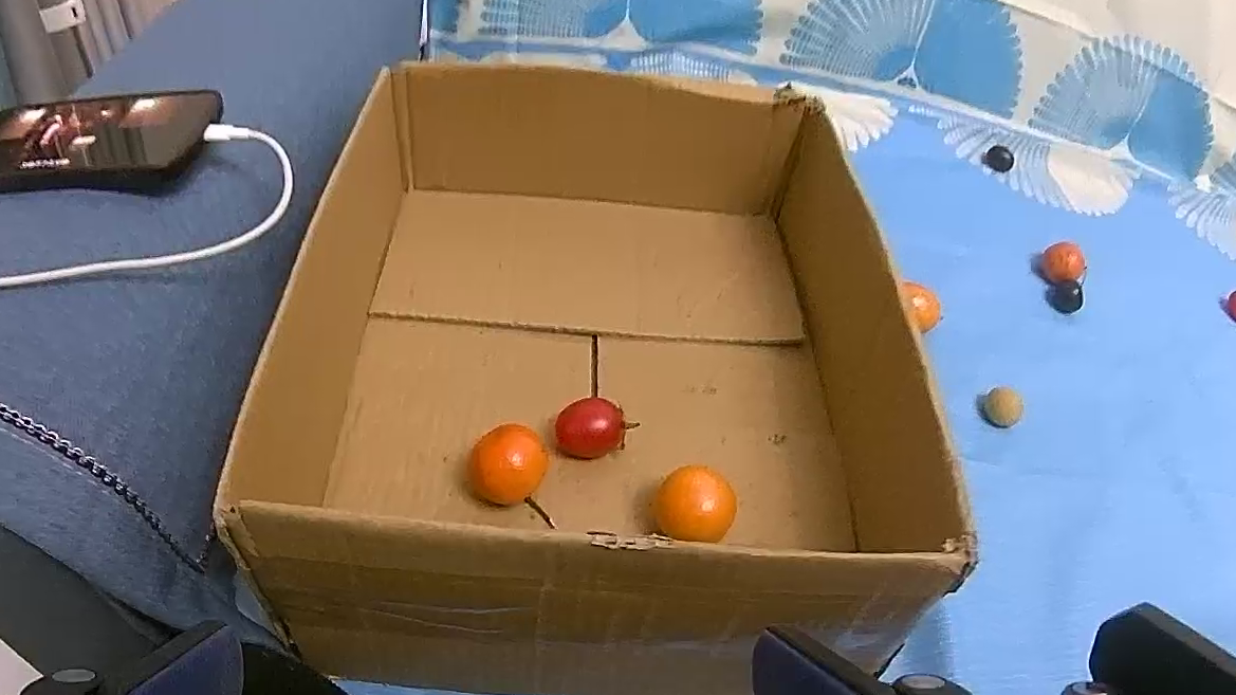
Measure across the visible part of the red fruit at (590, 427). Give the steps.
Real size: about 3.6 cm
Edges: (555, 436), (625, 420)
Apparent size = sqrt((625 - 555)^2 + (436 - 420)^2) = 72 px
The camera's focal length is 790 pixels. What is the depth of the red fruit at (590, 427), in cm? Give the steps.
Depth = focal length * real size / apparent size = 790 * 3.6 / 72 = 39.5 cm
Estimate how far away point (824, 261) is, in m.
0.431
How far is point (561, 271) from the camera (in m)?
0.490
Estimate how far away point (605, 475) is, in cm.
39.5
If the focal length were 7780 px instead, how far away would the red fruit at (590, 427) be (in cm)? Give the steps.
Depth = focal length * real size / apparent size = 7780 * 3.6 / 72 = 389.0 cm
